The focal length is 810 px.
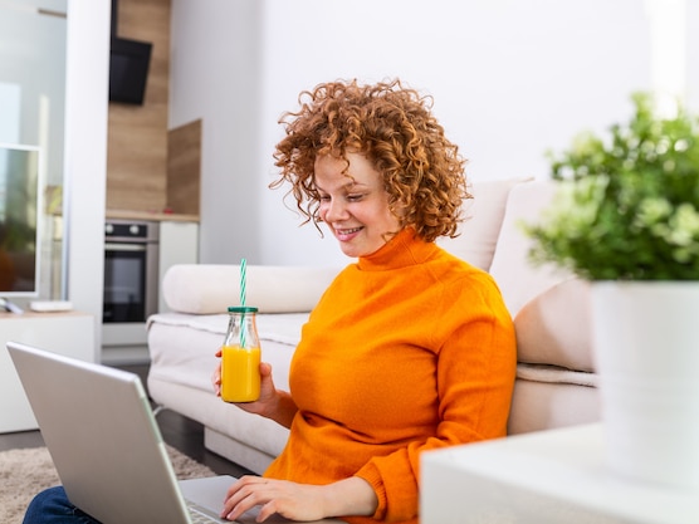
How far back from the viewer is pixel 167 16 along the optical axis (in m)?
5.98

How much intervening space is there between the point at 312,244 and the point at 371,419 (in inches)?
116

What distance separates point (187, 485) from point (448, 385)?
0.47 m

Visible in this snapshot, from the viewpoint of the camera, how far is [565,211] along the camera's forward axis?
19.7 inches

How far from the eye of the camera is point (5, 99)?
3.97 meters

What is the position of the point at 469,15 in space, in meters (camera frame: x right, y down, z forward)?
(0.44, -0.91, 2.99)

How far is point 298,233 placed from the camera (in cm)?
418

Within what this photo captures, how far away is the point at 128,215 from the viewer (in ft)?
16.4

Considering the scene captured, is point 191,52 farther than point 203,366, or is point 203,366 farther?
point 191,52

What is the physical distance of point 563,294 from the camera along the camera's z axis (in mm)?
1171

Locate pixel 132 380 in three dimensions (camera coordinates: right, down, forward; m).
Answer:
(-0.20, 0.11, 0.76)

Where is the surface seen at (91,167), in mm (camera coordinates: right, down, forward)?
(-1296, -473, 4059)

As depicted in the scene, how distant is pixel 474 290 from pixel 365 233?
0.21 metres

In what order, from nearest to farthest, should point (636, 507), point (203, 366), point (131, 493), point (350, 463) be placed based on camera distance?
point (636, 507)
point (131, 493)
point (350, 463)
point (203, 366)

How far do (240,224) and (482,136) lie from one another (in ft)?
7.30

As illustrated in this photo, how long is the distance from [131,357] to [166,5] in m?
2.63

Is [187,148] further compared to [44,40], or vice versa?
[187,148]

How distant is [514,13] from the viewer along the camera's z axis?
2.77 m

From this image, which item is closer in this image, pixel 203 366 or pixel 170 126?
pixel 203 366

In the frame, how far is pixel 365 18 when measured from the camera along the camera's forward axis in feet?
11.9

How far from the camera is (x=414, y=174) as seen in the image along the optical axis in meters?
1.18

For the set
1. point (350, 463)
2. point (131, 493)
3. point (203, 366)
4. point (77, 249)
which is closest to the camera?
point (131, 493)

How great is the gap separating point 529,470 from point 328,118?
736 mm
